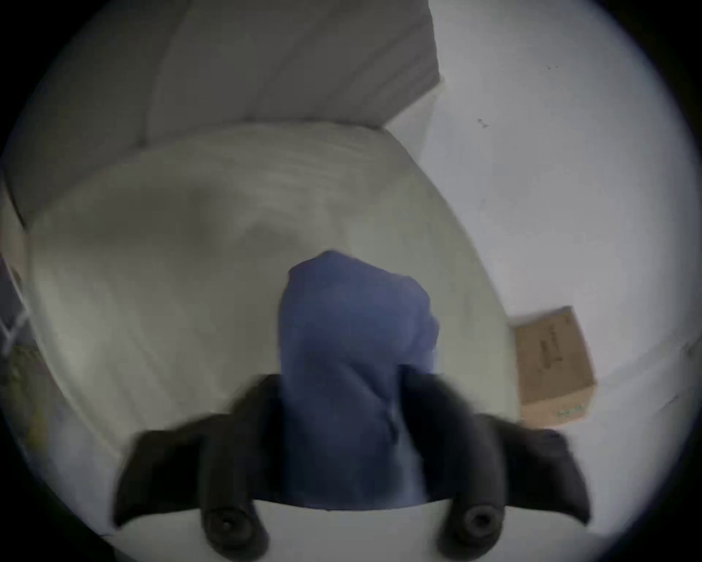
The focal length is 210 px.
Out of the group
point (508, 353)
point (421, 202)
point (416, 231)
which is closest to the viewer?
point (416, 231)

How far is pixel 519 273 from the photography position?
3.158 ft

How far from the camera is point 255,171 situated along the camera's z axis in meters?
0.199

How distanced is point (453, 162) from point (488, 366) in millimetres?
882

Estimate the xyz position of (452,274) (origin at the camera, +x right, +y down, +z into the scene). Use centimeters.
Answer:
(27.4, -2.1, 52.0)

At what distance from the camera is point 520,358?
97.9 cm

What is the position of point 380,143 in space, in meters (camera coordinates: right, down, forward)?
(0.099, -0.462, 0.590)

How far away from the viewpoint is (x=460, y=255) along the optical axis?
0.691m

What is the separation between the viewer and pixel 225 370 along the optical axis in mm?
124

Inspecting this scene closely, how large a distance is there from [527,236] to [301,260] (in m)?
1.195

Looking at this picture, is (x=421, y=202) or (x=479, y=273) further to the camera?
(x=479, y=273)

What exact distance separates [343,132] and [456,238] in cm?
58.0

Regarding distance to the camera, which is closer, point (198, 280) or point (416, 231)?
point (198, 280)

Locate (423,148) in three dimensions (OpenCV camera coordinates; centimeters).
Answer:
(34.7, -64.0, 82.6)

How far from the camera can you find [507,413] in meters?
0.576

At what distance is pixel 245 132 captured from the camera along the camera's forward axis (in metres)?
0.207

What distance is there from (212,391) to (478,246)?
1227mm

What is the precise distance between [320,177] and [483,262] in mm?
1108

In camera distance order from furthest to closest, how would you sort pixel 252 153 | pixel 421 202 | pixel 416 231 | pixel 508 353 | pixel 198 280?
pixel 508 353
pixel 421 202
pixel 416 231
pixel 252 153
pixel 198 280

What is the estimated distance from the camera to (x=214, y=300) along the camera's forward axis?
0.449 feet

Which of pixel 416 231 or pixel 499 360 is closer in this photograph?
pixel 416 231

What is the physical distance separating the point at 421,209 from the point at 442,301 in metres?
0.294

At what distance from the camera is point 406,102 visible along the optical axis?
0.584m
